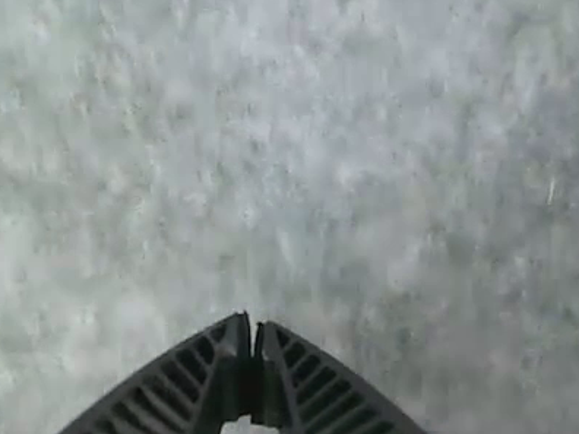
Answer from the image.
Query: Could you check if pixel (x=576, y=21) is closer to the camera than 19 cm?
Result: Yes
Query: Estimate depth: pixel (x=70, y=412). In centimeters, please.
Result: 14.1 cm from the camera.
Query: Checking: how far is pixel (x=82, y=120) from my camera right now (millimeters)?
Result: About 154 mm.
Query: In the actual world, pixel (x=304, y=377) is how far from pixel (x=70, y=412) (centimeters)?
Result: ~5.8 cm
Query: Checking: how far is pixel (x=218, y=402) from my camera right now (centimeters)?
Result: Estimated at 11.2 cm.
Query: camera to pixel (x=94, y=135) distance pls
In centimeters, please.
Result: Estimated at 15.3 cm.
